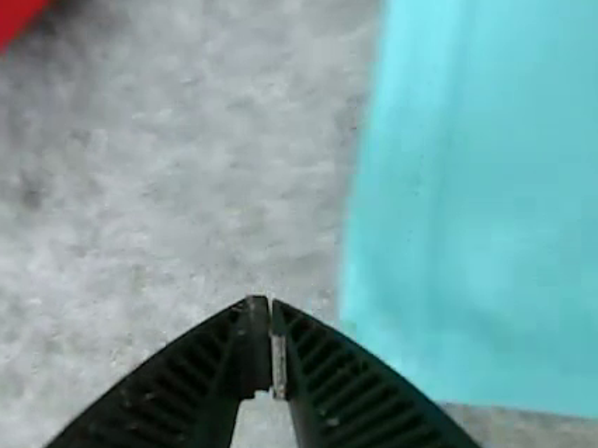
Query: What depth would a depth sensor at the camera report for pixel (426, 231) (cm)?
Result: 17.8
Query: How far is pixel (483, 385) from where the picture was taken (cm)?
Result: 19.0
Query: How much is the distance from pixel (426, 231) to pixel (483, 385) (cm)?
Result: 5.1
